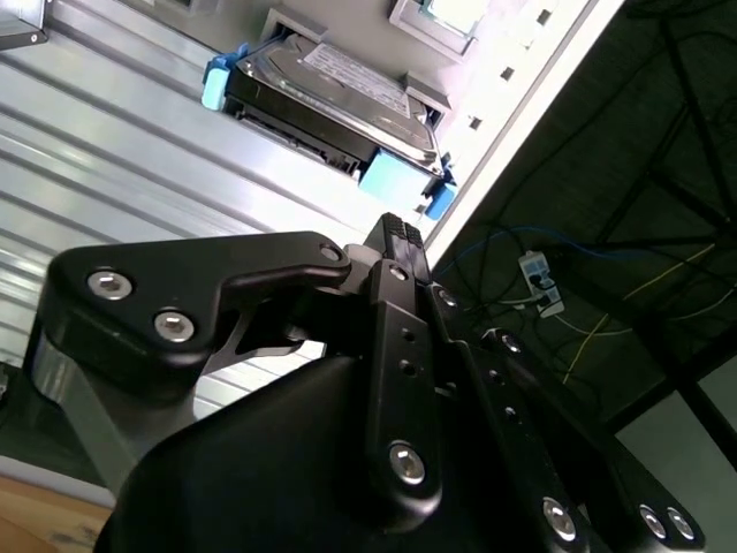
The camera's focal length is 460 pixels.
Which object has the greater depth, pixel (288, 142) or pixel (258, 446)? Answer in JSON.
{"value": "pixel (288, 142)"}
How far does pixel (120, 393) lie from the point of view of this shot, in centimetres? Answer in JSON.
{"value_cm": 7.0}
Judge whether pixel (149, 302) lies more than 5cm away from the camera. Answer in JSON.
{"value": true}
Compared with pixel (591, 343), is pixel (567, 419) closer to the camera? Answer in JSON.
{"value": true}
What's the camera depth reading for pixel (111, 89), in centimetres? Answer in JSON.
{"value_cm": 33.8}
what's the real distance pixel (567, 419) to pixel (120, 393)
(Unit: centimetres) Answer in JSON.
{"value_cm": 9.0}
